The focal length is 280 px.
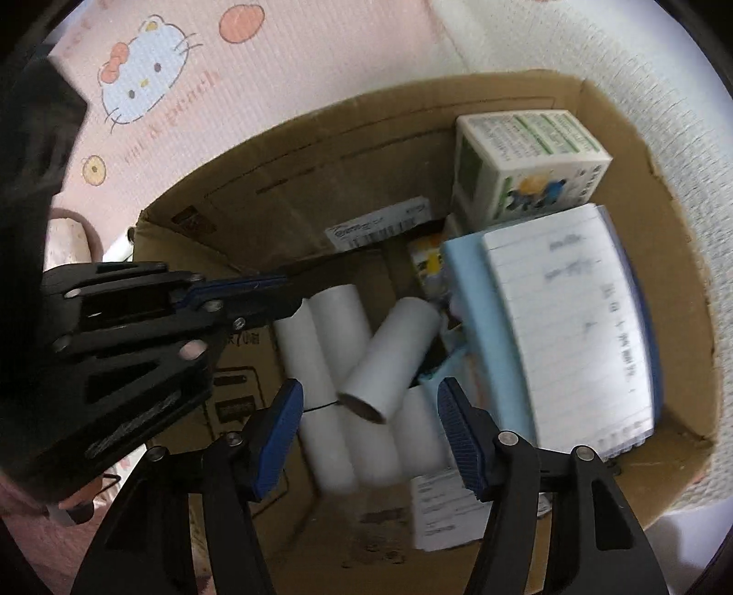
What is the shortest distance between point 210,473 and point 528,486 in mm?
85

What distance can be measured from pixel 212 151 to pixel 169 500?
14.61 inches

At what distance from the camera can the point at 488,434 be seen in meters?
0.077

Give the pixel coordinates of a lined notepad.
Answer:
(568, 320)

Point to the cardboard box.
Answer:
(292,192)

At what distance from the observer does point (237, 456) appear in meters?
0.069

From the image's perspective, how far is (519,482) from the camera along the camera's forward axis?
5.4 cm

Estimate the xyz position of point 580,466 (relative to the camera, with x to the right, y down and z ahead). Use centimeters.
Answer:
(6.4, 4.8, 5.5)

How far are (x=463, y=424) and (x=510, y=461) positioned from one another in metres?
0.023

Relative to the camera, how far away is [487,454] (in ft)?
0.226

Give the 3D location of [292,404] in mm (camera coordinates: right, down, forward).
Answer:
(-29, 39, 103)

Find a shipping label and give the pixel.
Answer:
[381,224]

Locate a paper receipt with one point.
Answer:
[440,507]

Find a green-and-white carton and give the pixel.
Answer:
(526,160)

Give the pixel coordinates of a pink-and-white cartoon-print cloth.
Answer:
(151, 92)

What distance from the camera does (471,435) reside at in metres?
0.077

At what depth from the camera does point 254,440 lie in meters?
0.077

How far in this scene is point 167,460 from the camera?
6.4 centimetres

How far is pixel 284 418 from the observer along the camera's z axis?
94 millimetres
